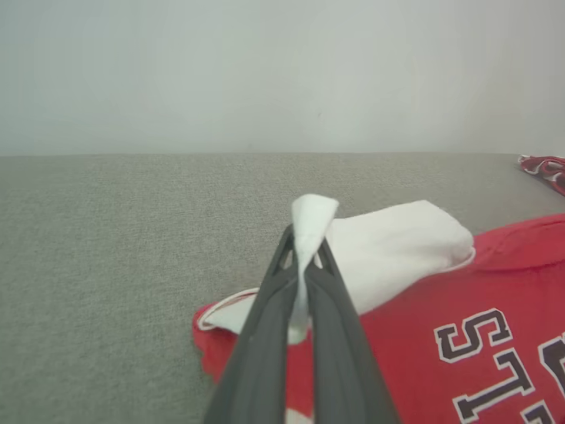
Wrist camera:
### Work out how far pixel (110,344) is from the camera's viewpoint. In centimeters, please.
Around 15.4 cm

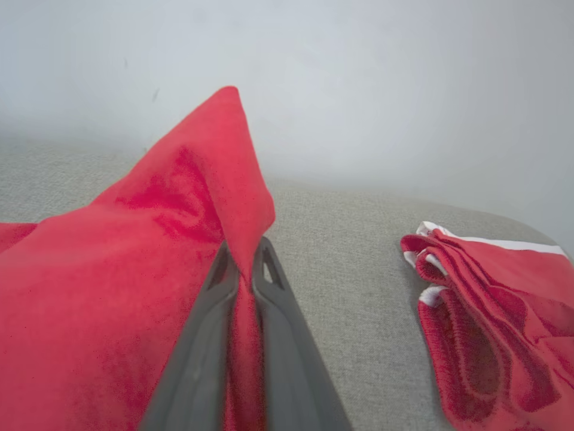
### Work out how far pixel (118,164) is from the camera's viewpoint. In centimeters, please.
Around 25.4 cm

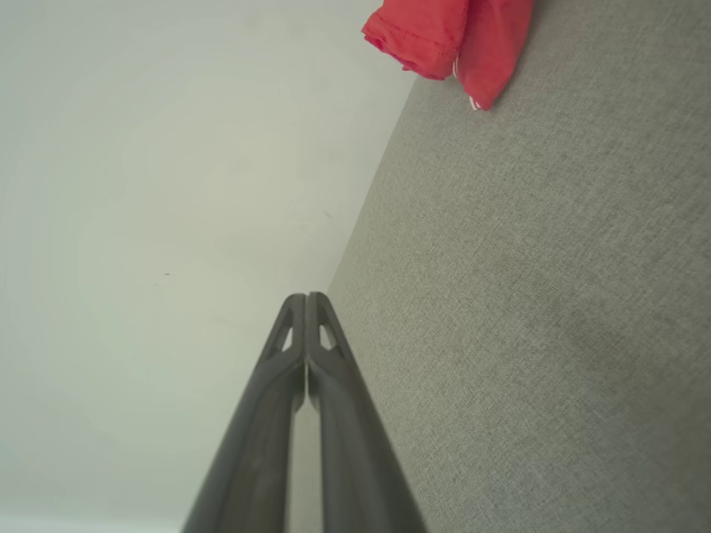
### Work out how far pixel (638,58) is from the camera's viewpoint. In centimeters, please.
Around 16.6 cm

